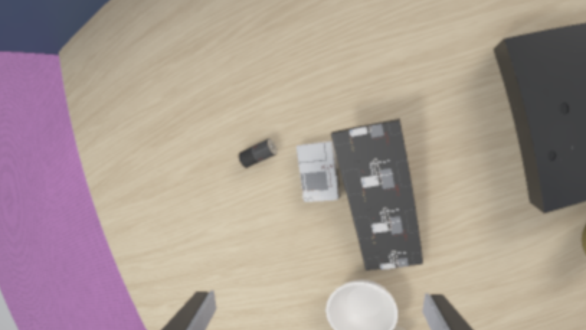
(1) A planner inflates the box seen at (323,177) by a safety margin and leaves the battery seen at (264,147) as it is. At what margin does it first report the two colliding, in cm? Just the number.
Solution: 3.3
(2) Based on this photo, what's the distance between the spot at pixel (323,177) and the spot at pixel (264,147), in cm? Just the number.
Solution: 9.0
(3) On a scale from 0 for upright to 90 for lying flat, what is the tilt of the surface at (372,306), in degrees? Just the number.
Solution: 88
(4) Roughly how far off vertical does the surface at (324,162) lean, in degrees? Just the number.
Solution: 90
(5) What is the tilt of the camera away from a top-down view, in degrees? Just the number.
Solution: 21
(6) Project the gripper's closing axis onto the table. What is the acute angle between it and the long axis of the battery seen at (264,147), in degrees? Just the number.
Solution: 24
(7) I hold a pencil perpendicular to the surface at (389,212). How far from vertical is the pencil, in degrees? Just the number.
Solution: 14
